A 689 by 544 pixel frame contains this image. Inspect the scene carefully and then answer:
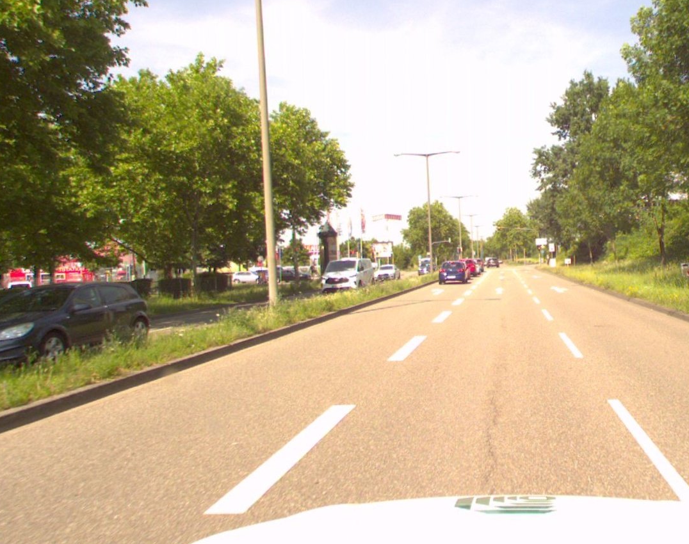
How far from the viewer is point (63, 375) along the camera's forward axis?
889 centimetres

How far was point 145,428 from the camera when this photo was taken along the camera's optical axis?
6577 mm

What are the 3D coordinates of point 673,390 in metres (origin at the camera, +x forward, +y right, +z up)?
(6.42, 3.72, -1.35)

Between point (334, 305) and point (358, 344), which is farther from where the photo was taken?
point (334, 305)

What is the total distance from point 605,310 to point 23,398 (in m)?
14.1

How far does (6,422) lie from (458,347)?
21.6 feet

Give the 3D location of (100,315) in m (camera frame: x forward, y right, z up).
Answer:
(13.38, -4.40, -0.82)

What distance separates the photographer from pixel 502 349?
33.9 feet

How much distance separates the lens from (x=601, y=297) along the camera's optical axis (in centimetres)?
2170

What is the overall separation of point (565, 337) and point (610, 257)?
45579 millimetres

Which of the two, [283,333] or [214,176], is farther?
[214,176]

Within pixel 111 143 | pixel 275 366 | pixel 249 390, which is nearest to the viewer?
pixel 249 390

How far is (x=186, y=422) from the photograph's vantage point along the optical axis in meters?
6.63

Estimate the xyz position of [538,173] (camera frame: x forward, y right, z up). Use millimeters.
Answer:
(67095, 22037, 11074)

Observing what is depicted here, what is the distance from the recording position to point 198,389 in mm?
8443

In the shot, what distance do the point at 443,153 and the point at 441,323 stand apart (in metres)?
35.8

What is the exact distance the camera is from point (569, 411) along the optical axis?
5.90 meters

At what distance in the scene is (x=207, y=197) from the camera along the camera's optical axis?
28.8 metres

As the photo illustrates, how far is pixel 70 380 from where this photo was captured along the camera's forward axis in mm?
8454

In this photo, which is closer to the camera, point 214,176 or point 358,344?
point 358,344

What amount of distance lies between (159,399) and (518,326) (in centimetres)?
850

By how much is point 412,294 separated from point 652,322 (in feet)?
51.3

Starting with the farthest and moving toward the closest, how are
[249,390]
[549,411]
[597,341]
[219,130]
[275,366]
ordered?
[219,130], [597,341], [275,366], [249,390], [549,411]
